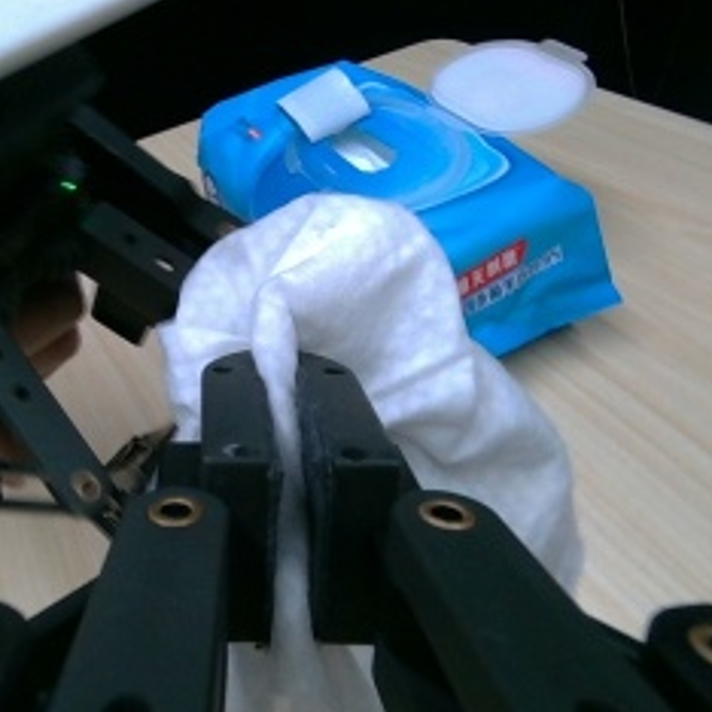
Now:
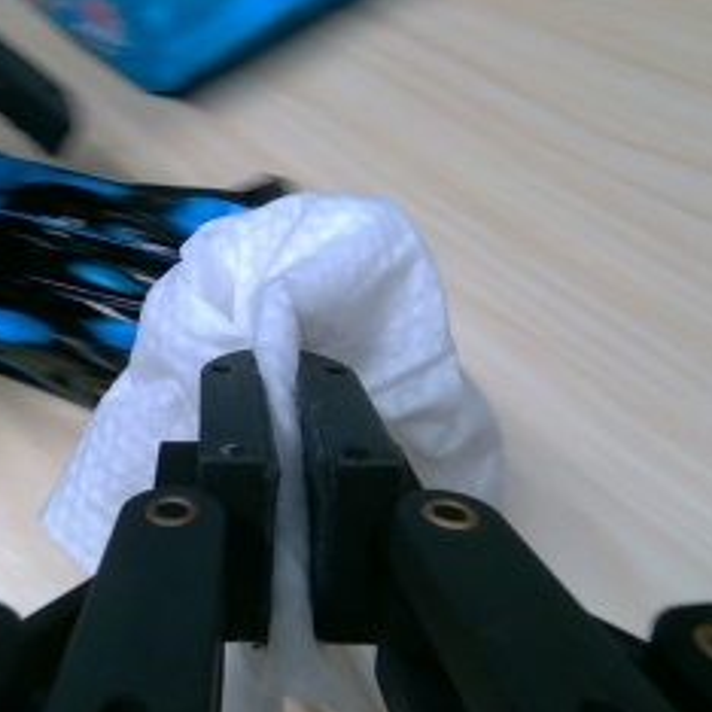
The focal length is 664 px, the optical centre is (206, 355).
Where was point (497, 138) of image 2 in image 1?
[704, 507]
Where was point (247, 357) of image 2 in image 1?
moved
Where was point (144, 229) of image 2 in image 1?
hidden
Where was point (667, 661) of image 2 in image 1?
on the gripper
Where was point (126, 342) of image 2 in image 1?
hidden
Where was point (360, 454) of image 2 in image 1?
on the gripper
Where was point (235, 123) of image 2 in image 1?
hidden
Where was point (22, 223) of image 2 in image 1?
hidden
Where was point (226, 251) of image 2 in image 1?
moved
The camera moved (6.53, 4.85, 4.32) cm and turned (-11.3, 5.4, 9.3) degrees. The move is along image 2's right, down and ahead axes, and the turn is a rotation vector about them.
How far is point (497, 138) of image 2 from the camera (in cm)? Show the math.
Match in image 1: (704, 507)
Lens distortion: small
With the camera's turn undone = (704, 507) rotated by (11.3, -5.4, -9.3) degrees = (613, 298)
Parallax in y = 298 − 138 = 160 px
Pixels from centre = 298 − 355 = -57 px
Depth = (focal length × move down − pixels from centre × move ahead) / parallax = (664 × 4.85 − (-57) × 4.32) / 160 = (3220.4 − (-246.24)) / 160 = 3466.64 / 160 = 21.7 cm
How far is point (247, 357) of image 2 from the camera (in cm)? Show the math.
Match in image 1: it moved, so can't triangulate
Estimated depth ≈ 9.8 cm
